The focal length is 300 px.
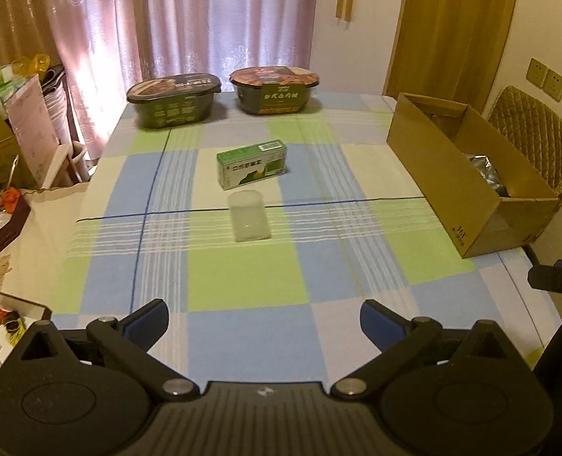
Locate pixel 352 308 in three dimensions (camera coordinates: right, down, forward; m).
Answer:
(0.091, 0.100, 0.353)

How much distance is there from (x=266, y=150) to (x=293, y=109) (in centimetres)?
25.8

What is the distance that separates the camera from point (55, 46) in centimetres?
100.2

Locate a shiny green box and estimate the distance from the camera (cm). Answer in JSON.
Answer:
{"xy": [252, 163], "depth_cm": 46.8}

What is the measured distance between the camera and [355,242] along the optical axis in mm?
428

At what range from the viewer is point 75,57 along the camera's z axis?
1.089 metres

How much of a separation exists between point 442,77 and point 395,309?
2.857 feet

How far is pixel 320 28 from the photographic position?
121.0cm

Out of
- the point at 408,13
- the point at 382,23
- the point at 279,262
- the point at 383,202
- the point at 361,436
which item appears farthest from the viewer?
the point at 382,23

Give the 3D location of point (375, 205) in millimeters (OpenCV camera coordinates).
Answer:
(162, -38, 486)

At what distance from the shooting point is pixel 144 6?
1.033m

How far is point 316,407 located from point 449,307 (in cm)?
38.9

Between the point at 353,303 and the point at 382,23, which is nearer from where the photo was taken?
the point at 353,303

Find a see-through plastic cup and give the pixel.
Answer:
(250,216)

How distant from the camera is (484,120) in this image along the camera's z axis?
0.526 metres

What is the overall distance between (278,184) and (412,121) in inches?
11.69

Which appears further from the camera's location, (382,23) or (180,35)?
(180,35)

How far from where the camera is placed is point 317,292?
14.38 inches

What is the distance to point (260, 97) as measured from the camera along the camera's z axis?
614 mm
